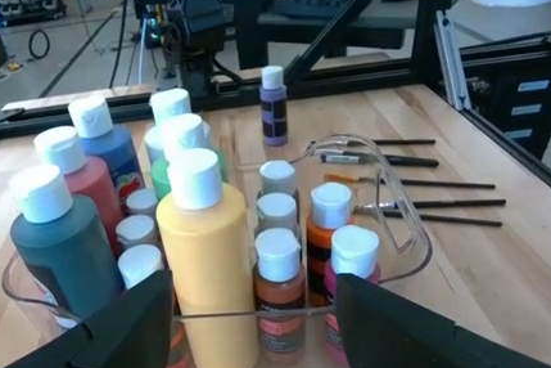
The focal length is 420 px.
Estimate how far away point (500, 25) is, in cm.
311.4
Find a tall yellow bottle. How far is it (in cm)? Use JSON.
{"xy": [203, 210], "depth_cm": 21.6}
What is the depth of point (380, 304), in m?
0.084
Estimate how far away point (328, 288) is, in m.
0.264
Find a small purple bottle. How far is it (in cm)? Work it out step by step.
Position in the image: (274, 90)
Endpoints: (271, 66), (275, 145)
Apparent size = √((275 − 271)² + (145 − 66)²) = 79 px
Real size ≈ 10.2 cm
Distance from the camera = focal length × real size / apparent size = 420 × 10.2 / 79 = 54.2 cm
